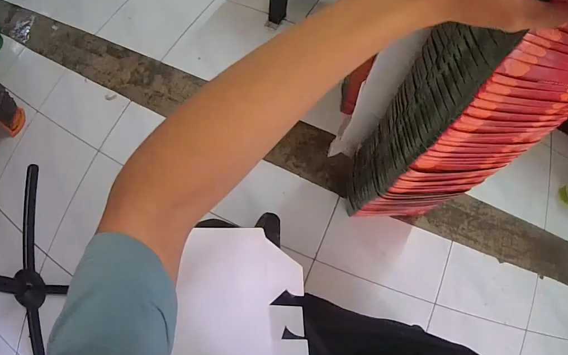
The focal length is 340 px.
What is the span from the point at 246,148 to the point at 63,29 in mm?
1132

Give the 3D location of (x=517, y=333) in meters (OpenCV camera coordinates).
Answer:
(0.573, 0.418, 0.662)

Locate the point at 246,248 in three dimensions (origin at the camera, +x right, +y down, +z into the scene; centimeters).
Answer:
(-5.9, 10.9, 52.2)

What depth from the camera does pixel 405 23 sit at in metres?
0.189

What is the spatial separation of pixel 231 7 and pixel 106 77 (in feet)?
1.405

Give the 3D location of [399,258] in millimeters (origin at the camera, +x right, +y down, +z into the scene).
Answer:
(250, 182, 717)

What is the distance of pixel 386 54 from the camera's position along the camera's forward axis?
15.36 inches

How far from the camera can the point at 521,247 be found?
746 millimetres

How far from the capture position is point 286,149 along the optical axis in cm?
79.6

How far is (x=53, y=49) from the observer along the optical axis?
89.5 cm

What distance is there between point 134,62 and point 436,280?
3.159 feet

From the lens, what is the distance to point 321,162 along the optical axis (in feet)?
2.577

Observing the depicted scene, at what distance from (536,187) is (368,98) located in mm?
706

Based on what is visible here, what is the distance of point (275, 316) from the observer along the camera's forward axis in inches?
19.83

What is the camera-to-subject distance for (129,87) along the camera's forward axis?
829 millimetres

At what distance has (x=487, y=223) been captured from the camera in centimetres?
76.7
